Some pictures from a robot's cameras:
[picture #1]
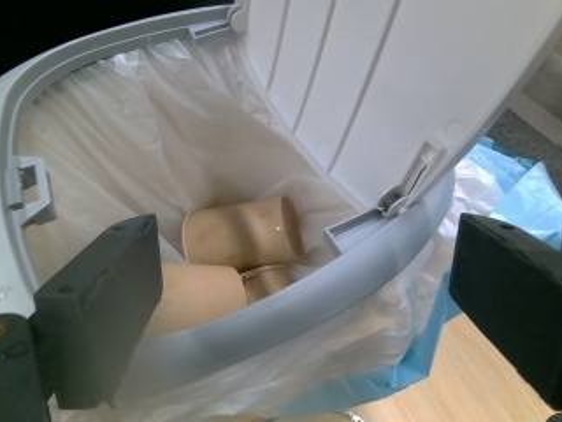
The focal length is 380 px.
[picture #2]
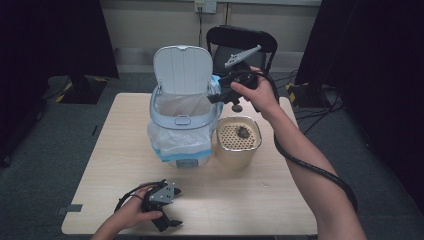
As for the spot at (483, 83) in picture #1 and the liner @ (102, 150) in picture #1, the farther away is the liner @ (102, 150) in picture #1.
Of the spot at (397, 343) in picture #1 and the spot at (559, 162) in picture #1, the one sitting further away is the spot at (559, 162) in picture #1.
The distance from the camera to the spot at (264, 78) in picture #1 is 211 mm.
